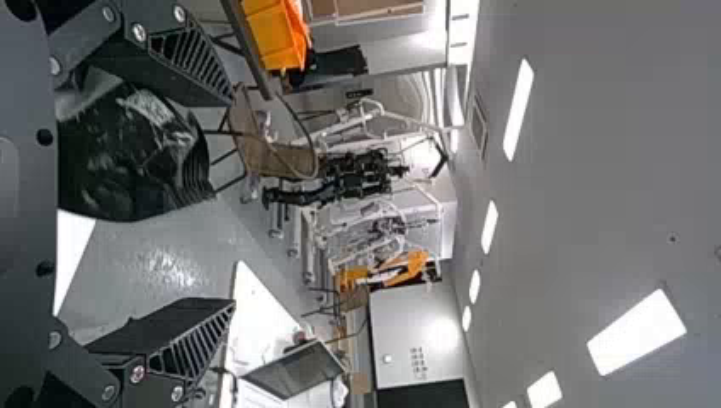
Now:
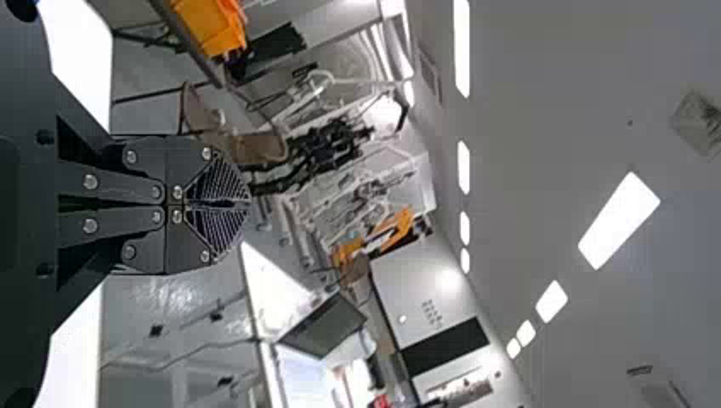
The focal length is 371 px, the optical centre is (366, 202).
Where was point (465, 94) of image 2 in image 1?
[509, 156]
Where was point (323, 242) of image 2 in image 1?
[331, 261]
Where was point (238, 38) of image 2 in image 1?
[299, 59]
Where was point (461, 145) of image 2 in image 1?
[492, 205]
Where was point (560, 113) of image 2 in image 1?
[600, 205]
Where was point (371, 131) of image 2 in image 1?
[406, 170]
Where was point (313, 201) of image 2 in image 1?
[332, 219]
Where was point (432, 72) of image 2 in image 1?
[482, 127]
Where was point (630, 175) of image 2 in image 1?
[657, 293]
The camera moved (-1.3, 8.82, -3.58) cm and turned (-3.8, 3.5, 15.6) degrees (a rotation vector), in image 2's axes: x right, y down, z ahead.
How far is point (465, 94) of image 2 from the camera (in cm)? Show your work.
Same point in image 1: (509, 156)
Lens distortion: small
Without the rotation = (509, 156) rotated by (3.8, -3.5, -15.6) degrees = (465, 99)
Disparity in y = 99 − 94 = 5 px, too small to triangulate
Depth by eye ≈ 454.1 cm
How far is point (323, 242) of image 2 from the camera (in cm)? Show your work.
Same point in image 1: (331, 261)
Lens distortion: small
Without the rotation = (331, 261) rotated by (3.8, -3.5, -15.6) degrees = (323, 247)
Disparity in y = 247 − 242 = 5 px, too small to triangulate
Depth by eye ≈ 581.2 cm
